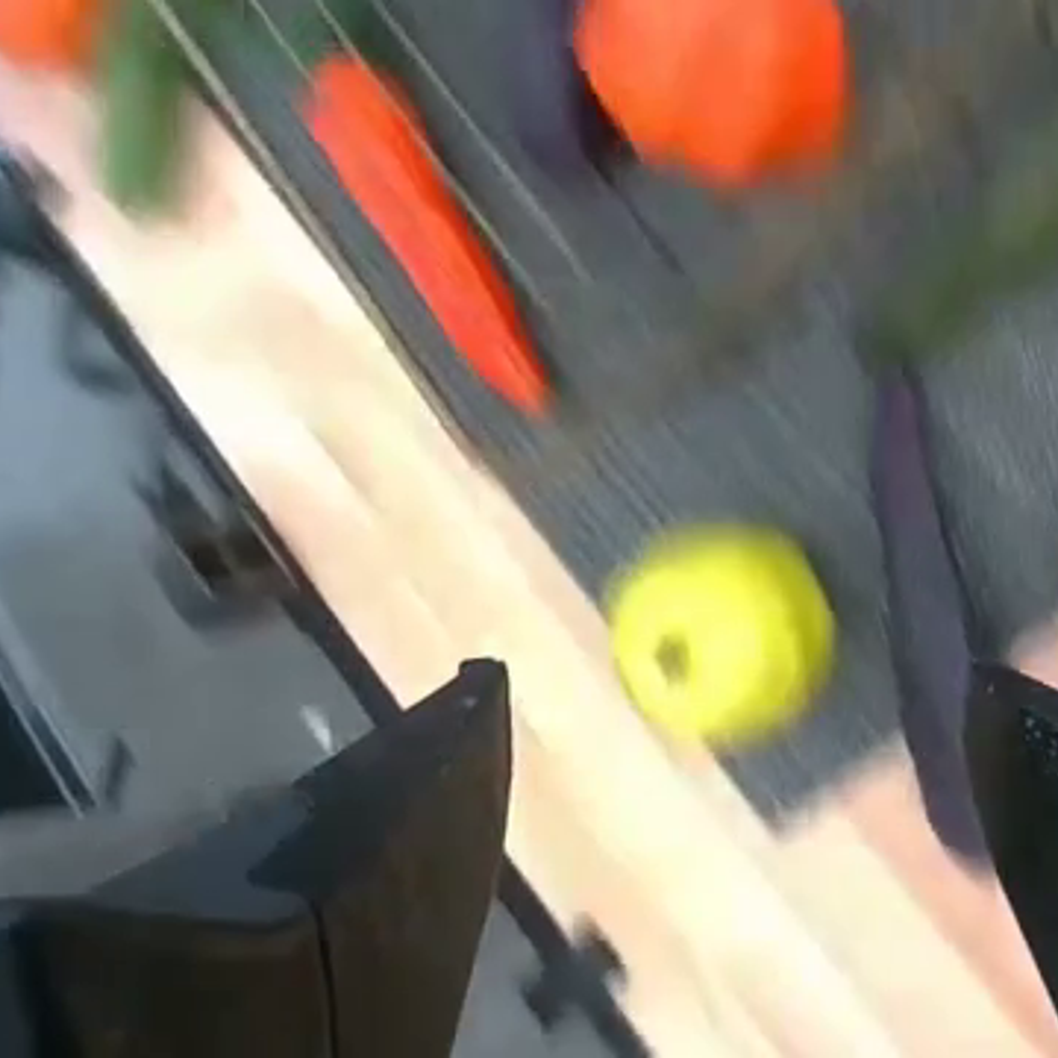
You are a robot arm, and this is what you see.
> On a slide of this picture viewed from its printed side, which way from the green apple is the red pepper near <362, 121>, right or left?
Left
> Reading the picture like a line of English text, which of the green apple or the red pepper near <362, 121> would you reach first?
The red pepper
